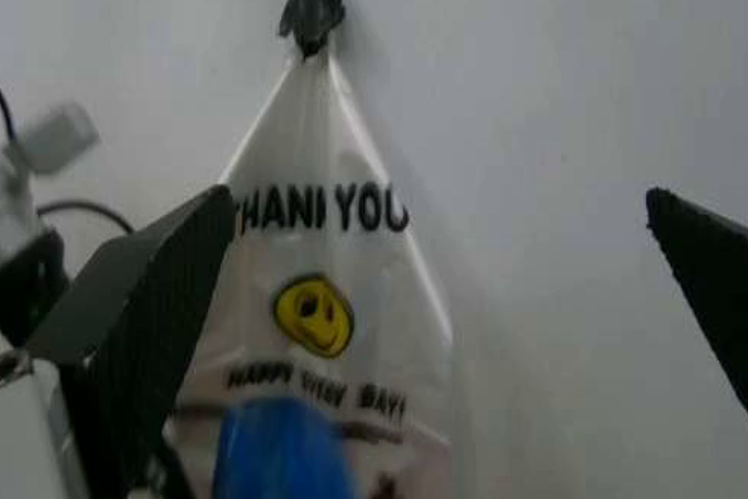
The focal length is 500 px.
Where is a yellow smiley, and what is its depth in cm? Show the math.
Pixel: (310, 311)
Edges: (287, 286), (346, 345)
Size in pixels = sqrt((346 - 287)**2 + (345 - 286)**2) = 83 px
Actual size ~ 8.7 cm
Depth = focal length * actual size / size in pixels = 500 * 8.7 / 83 = 52.4 cm
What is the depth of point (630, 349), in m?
0.457
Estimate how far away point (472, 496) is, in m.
0.500
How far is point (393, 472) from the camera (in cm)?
46.9
